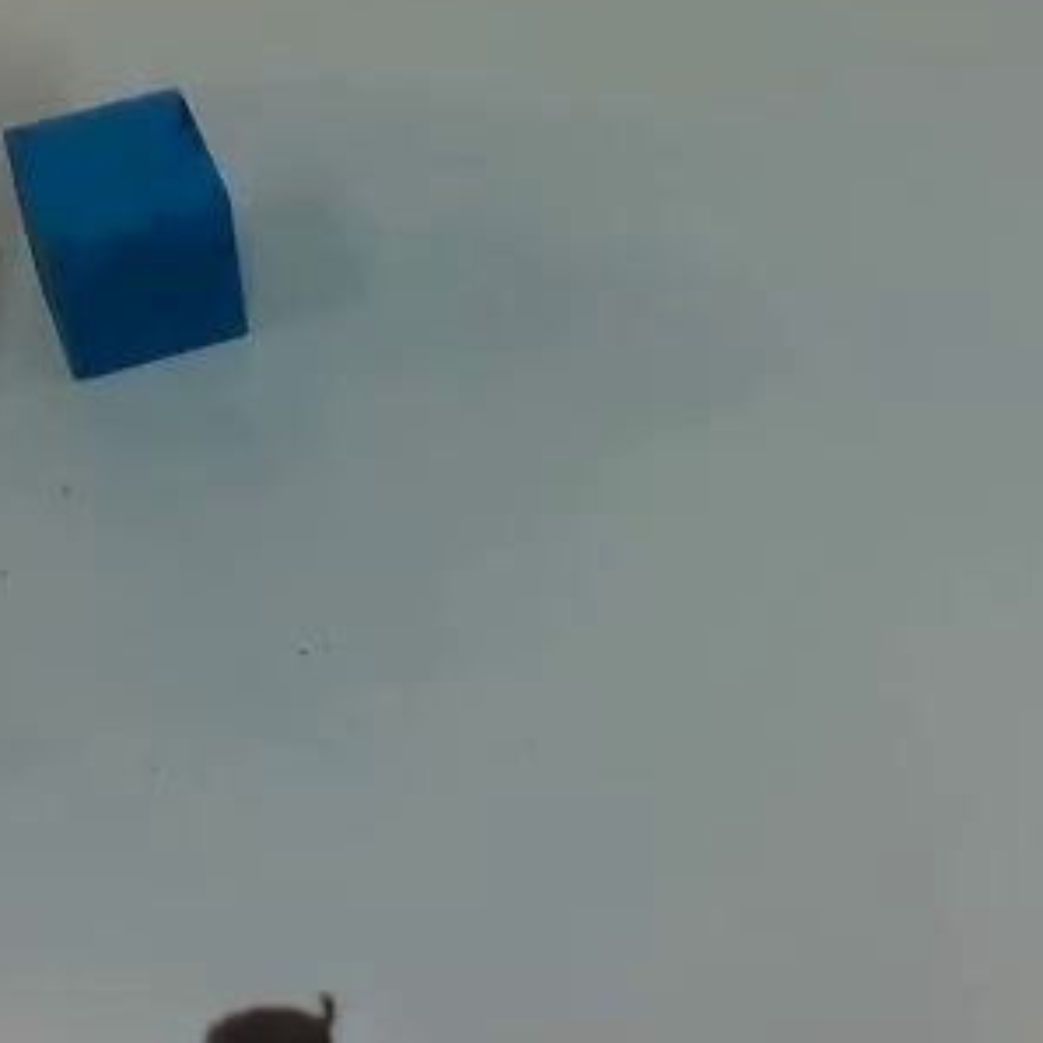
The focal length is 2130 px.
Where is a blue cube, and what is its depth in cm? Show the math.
Pixel: (124, 232)
Edge pixels: (100, 105), (165, 359)
Apparent span = sqrt((165 - 100)^2 + (359 - 105)^2) = 262 px
True span ≈ 6.8 cm
Depth = focal length * true span / apparent span = 2130 * 6.8 / 262 = 55.3 cm
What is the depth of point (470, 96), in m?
0.640
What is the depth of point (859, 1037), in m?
0.438
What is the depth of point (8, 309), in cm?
58.9
